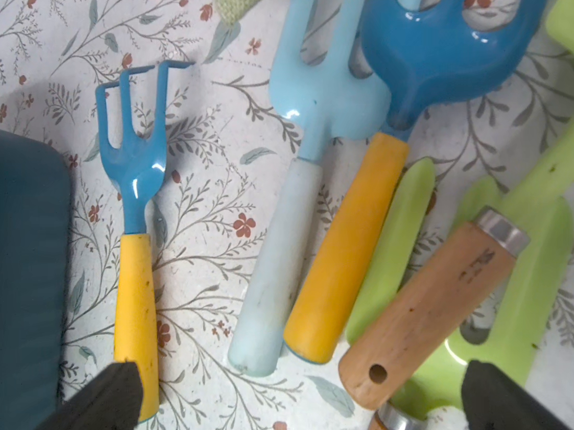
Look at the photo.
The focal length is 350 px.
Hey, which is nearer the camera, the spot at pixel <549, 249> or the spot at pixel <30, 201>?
spot at pixel <549, 249>

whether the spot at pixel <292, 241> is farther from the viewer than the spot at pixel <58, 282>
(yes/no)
No

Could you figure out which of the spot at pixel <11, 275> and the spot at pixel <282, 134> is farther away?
spot at pixel <11, 275>

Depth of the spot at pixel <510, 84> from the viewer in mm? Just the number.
148

